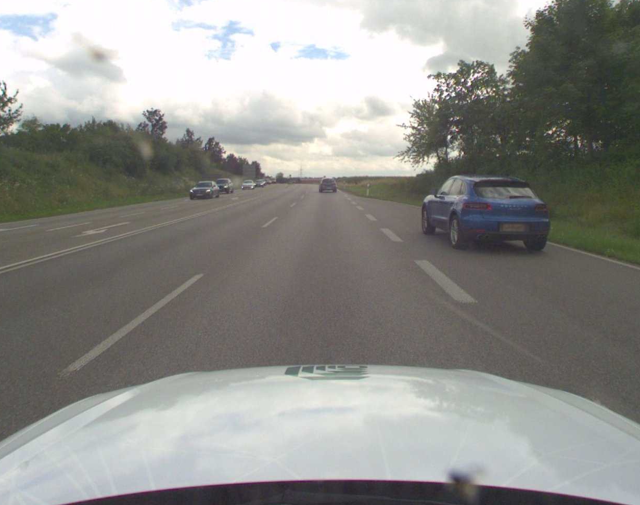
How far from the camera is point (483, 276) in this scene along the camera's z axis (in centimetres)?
779

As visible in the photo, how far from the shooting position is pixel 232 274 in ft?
26.7

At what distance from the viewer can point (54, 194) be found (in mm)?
32154

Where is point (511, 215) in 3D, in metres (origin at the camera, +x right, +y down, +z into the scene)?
(3.65, -0.72, 9.63)

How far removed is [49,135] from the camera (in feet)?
147

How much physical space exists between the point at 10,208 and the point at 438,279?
1041 inches

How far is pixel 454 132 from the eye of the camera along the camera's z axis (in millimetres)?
36908

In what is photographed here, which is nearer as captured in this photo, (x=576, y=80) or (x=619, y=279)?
(x=619, y=279)

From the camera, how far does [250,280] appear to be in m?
7.62

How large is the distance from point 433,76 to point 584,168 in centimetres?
1671

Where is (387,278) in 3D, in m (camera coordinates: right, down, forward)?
(1.03, 0.35, 7.76)

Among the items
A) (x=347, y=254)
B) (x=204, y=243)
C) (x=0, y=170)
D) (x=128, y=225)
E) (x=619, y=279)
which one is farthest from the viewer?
(x=0, y=170)

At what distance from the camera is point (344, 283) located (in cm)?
737

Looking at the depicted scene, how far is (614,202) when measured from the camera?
17.1 m

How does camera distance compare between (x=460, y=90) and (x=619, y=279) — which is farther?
(x=460, y=90)

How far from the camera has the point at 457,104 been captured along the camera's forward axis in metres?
34.2

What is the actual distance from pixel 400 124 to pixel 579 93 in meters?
21.1

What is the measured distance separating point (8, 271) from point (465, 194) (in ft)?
29.0

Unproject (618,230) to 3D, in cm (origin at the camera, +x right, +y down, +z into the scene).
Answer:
(904, -70, 1537)

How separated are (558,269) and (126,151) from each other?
4537 centimetres

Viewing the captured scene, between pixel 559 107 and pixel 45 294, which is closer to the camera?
pixel 45 294

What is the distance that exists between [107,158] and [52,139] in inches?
235

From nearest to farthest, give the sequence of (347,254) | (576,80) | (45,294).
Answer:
(45,294), (347,254), (576,80)
